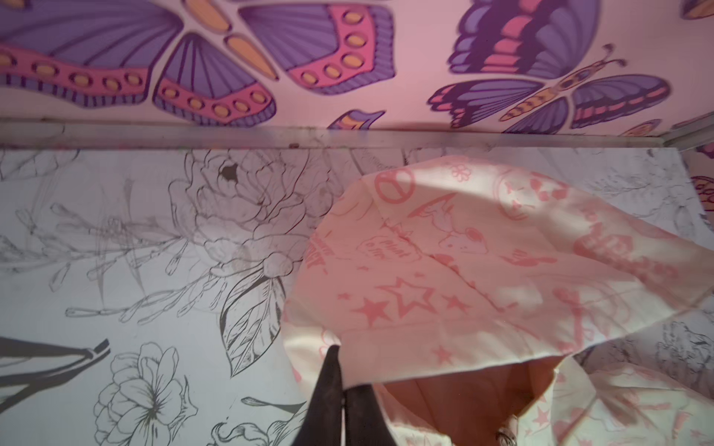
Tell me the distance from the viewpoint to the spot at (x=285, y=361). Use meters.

0.182 meters

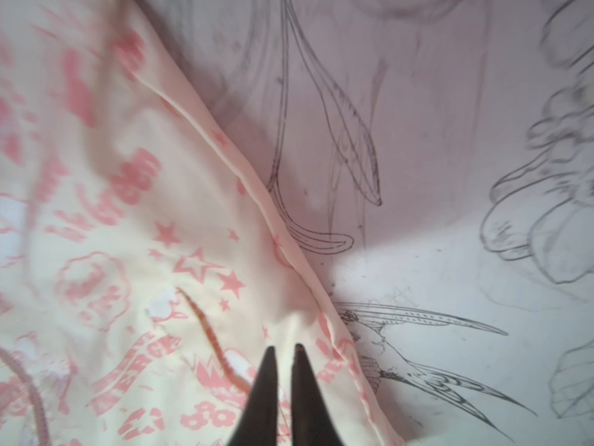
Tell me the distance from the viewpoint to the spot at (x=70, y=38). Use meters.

0.084 meters

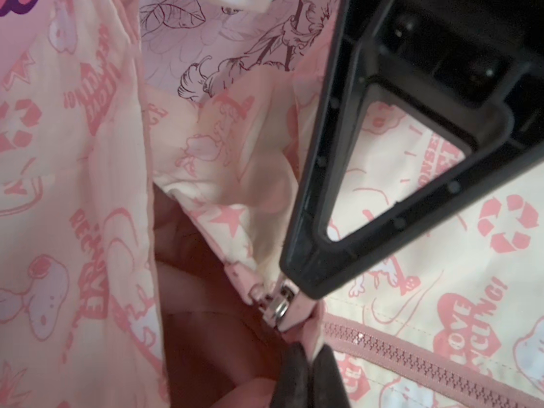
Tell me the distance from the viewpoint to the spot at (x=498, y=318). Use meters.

0.152 meters

